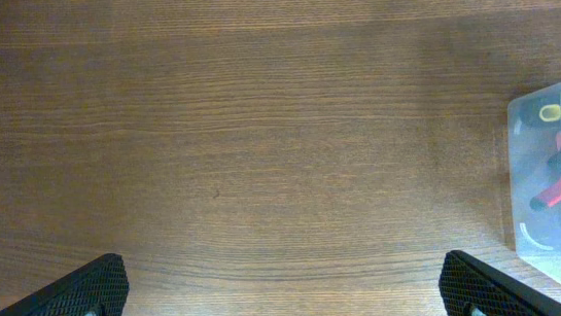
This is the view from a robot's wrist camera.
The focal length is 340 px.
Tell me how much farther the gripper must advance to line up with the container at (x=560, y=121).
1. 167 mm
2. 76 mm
1. 167 mm
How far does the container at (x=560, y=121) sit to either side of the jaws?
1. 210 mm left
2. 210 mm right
2. 210 mm right
